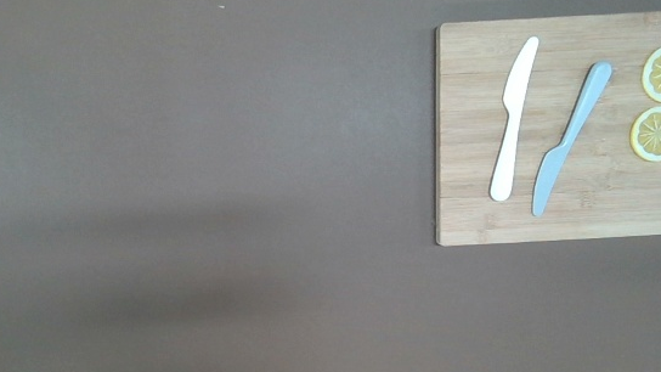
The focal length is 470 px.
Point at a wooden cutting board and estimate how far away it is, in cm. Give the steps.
Position in the image: (608, 192)
Opposite edges: (554, 18), (565, 238)
Apparent span = √((565 - 554)² + (238 - 18)²) = 220 px
True span ≈ 23.6 cm
Depth = focal length · true span / apparent span = 470 · 23.6 / 220 = 50.4 cm
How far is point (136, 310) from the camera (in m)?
0.555
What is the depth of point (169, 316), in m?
0.557
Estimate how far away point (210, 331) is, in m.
0.561
